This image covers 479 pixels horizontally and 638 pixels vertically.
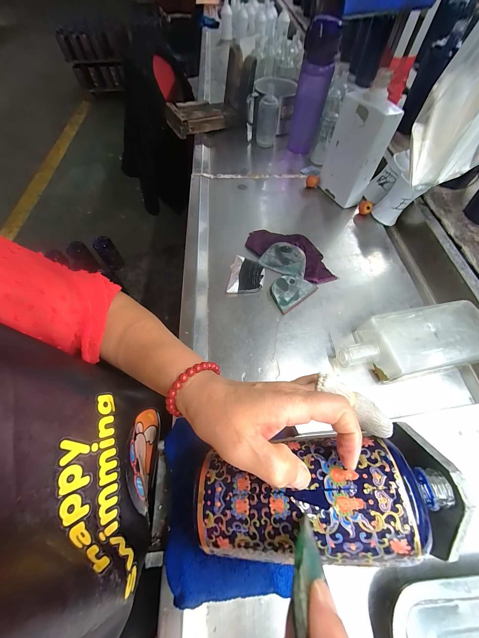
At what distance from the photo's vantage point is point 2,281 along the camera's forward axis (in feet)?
0.587

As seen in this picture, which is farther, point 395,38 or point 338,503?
point 395,38

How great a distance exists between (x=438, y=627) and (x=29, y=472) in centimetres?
37.8

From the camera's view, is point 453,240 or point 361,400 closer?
point 361,400

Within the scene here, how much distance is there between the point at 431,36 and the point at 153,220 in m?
1.281

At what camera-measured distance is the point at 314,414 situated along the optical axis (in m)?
0.162

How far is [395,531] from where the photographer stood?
149 mm

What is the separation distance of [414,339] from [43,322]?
43.3 centimetres

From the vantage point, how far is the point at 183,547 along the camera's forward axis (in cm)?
21.2

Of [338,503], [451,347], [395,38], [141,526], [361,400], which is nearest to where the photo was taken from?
[338,503]

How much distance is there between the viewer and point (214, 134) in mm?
690

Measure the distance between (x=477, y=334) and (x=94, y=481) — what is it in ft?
1.603

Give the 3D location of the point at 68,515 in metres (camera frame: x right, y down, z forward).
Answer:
(-0.121, 0.139, 0.166)

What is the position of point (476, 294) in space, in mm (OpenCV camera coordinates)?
(378, -38, 375)

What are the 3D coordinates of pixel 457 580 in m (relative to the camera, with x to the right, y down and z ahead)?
(0.206, 0.248, 0.222)

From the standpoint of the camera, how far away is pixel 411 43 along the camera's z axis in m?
0.392

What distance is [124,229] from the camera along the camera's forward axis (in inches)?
59.82

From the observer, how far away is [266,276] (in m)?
0.423

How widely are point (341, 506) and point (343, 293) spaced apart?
1.107 feet

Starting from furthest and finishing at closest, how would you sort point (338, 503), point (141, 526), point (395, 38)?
point (395, 38) > point (141, 526) > point (338, 503)

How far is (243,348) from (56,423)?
0.765ft

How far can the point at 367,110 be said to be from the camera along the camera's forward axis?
16.13 inches

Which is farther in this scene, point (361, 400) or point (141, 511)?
point (141, 511)
